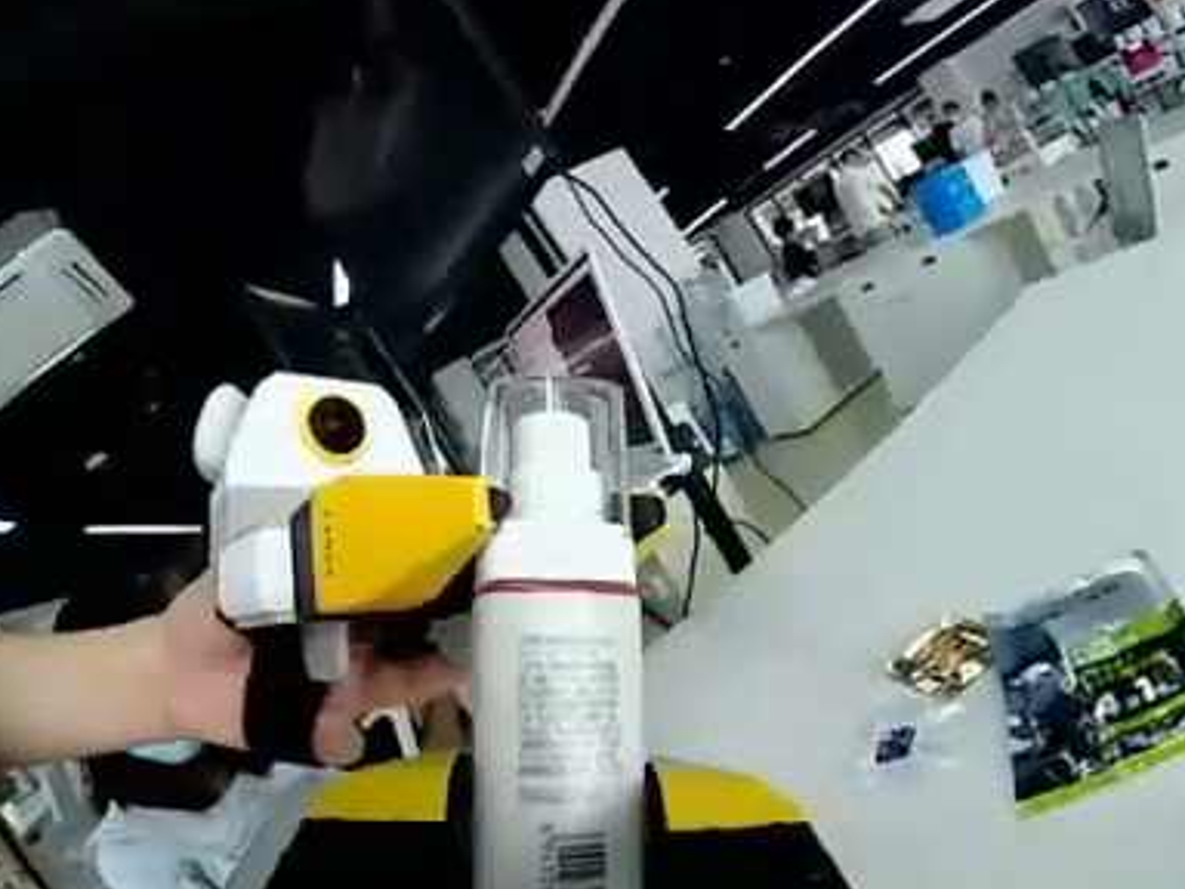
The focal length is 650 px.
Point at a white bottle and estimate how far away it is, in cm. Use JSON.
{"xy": [560, 751], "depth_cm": 9.1}
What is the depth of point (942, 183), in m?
2.173
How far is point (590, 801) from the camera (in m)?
0.089
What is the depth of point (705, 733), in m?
0.434
